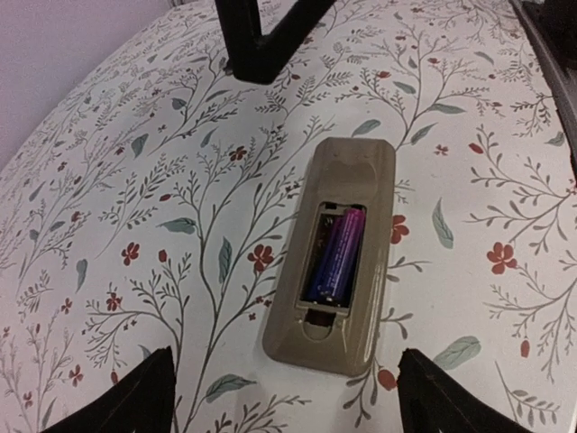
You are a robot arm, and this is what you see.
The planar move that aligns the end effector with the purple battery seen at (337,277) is 0.021 m to the right and 0.009 m up.
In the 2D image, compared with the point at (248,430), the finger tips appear higher.
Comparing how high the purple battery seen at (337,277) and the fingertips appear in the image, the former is higher.
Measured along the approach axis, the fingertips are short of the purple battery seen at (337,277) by 0.038 m.
